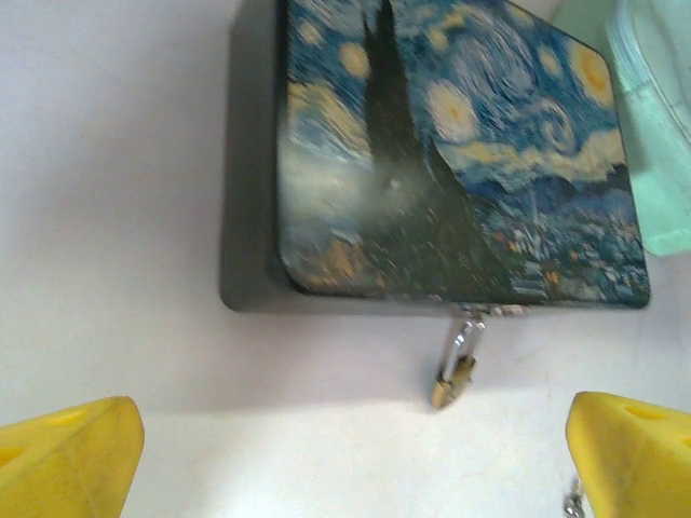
Compared with the jaws, the padlock at (454, 378) is off to the right.
Depth-wise, along the approach, the padlock at (454, 378) lies in front of the fingers by five inches.
